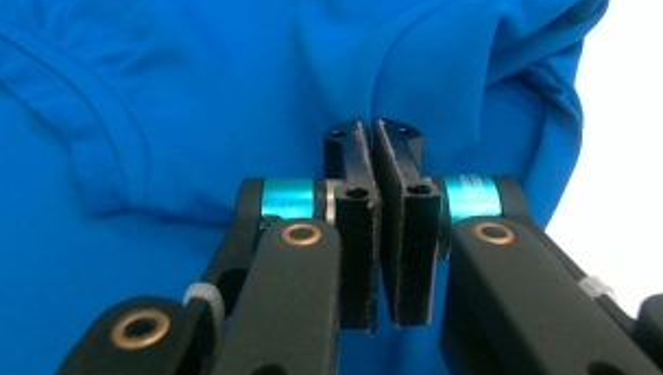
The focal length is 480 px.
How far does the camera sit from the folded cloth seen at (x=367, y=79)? 0.127 metres from the camera.
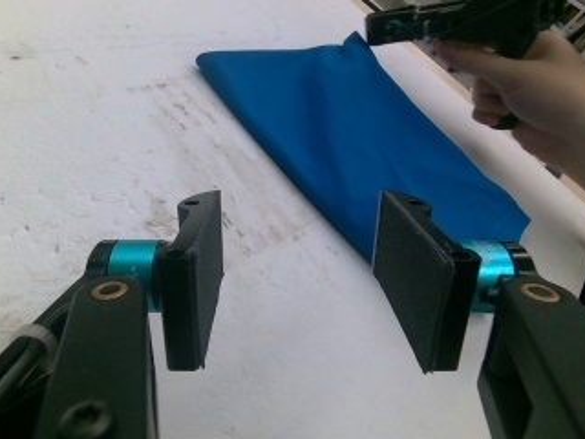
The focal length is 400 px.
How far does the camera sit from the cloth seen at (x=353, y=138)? 0.289 metres from the camera.
